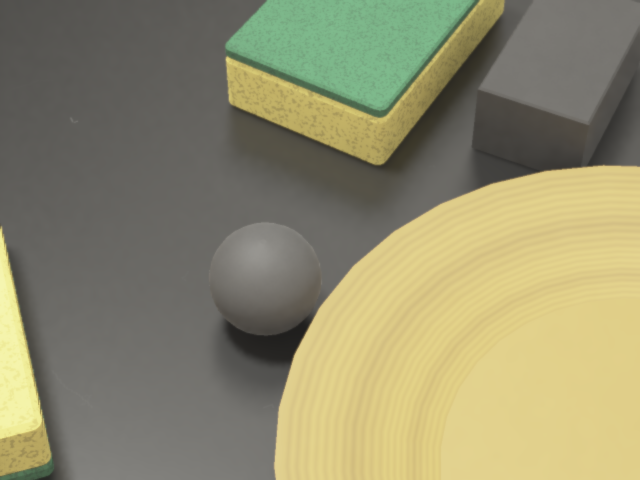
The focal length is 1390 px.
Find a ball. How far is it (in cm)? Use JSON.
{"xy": [265, 278], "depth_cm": 47.3}
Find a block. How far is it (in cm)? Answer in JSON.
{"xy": [558, 82], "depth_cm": 53.9}
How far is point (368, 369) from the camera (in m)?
0.476
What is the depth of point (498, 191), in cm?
52.4
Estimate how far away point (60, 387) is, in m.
0.487
